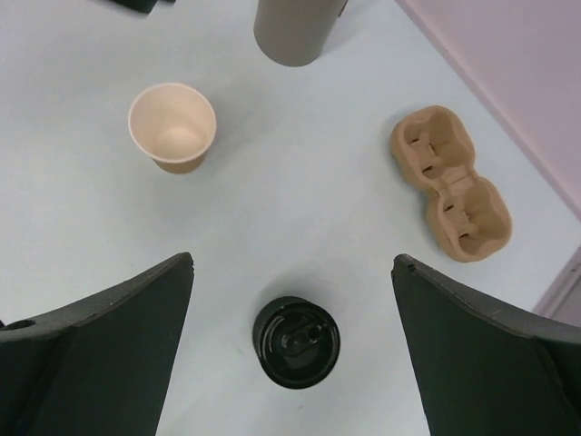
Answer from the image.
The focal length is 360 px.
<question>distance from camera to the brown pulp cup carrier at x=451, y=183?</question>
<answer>465mm</answer>
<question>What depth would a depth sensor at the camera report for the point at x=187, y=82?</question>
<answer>471mm</answer>
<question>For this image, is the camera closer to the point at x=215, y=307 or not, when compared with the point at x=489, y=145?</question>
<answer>Yes</answer>
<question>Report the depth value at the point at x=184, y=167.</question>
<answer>408mm</answer>
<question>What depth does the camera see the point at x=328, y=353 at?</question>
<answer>375mm</answer>
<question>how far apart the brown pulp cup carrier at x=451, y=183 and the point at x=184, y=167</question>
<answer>338mm</answer>
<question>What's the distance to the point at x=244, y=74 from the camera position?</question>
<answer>492mm</answer>
